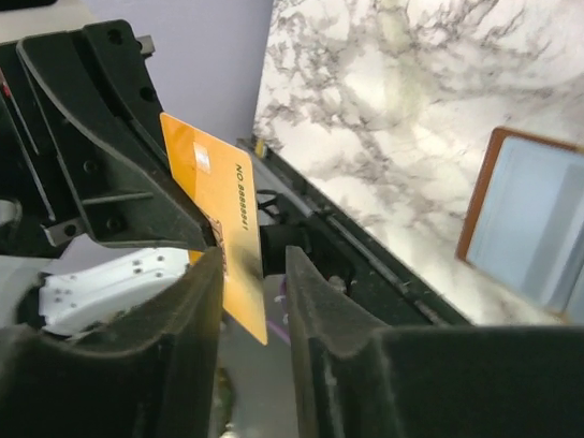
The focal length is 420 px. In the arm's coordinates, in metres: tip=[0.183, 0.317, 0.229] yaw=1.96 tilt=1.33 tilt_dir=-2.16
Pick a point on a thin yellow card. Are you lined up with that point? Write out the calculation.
Thin yellow card: at (210, 169)
Spot straight below the gripper: (255, 254)
Offset right in the picture ≈ 0.002 m
Offset up in the picture ≈ 0.029 m
Picture right, in the arm's axes = (cos(yaw), sin(yaw)) = (cos(1.96), sin(1.96)) = (-0.379, 0.925)
Picture up, in the arm's axes = (-sin(yaw), cos(yaw)) = (-0.925, -0.379)
Move = offset right × picture right + offset up × picture up = 0.002 × (-0.379, 0.925) + 0.029 × (-0.925, -0.379) = (-0.028, -0.009) m
Target = tip + move = (0.183, 0.317) + (-0.028, -0.009) = (0.155, 0.308) m
Length of the move = √((-0.028)² + (-0.009)²) = 0.029 m
Lined up (within 0.02 m)? 0.029 ≥ 0.02, so no
